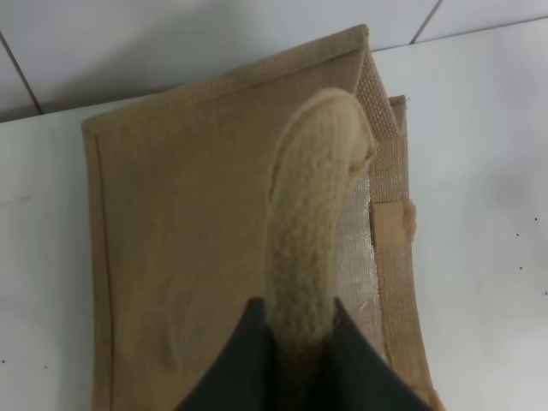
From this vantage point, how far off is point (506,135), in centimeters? Around 58.0 centimeters.
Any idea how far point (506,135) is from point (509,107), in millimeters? Around 35 millimeters.
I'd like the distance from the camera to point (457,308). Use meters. Around 0.520 meters.
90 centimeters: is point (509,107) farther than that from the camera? No.
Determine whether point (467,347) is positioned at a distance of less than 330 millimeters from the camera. No.
